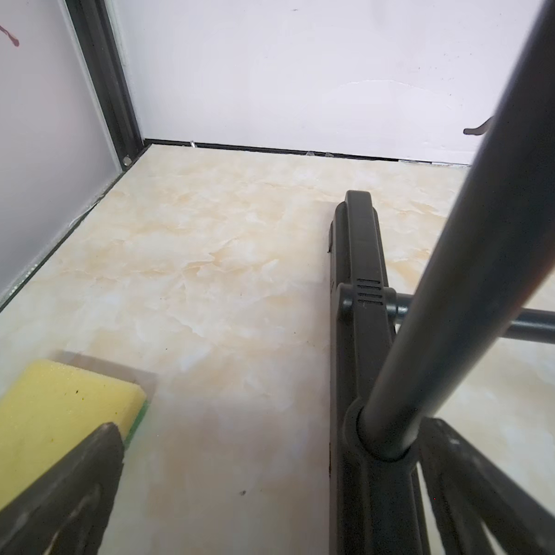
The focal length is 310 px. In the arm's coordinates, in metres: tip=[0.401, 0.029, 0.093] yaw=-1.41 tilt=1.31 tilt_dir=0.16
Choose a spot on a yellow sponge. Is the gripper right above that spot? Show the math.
Yellow sponge: at (60, 399)
Where the gripper would land: (265, 508)
Error right in the picture ≈ -0.108 m
Error up in the picture ≈ 0.041 m
Picture right, in the arm's axes = (cos(yaw), sin(yaw)) = (cos(-1.41), sin(-1.41)) = (0.160, -0.987)
Picture up, in the arm's axes = (-sin(yaw), cos(yaw)) = (0.987, 0.160)
Move = error right × picture right + error up × picture up = -0.108 × (0.160, -0.987) + 0.041 × (0.987, 0.160) = (0.023, 0.113) m
New position = tip + move = (0.401, 0.029) + (0.023, 0.113) = (0.424, 0.142) m
Length of the move = √(0.023² + 0.113²) = 0.115 m
Lined up (within 0.02 m)? 0.115 ≥ 0.02, so no
